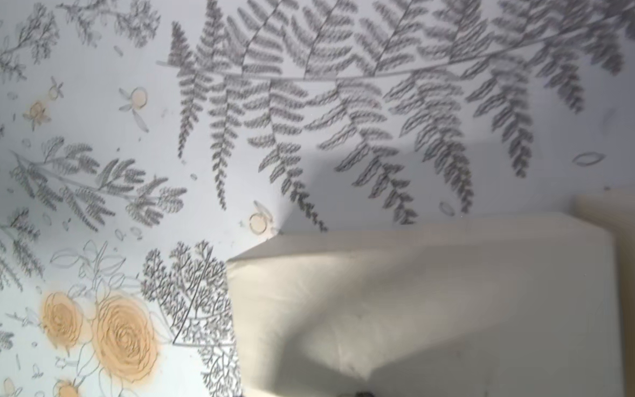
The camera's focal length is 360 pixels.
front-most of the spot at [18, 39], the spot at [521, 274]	the spot at [521, 274]
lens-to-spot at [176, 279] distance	153 millimetres
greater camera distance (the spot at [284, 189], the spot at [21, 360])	the spot at [21, 360]
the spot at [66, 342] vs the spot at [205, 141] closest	the spot at [205, 141]
